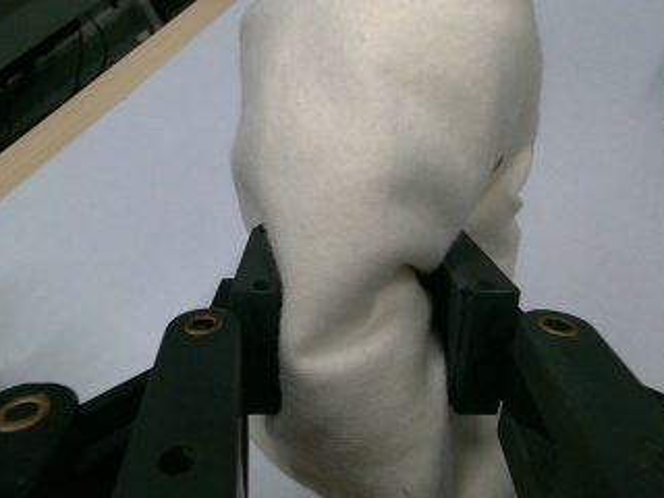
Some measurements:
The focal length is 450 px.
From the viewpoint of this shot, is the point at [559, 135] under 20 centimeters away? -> no
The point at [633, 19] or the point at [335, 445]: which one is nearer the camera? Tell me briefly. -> The point at [335, 445] is nearer.
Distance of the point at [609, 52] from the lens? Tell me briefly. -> Estimated at 29.4 centimeters.
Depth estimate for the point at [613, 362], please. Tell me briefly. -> Its depth is about 6.6 centimeters.
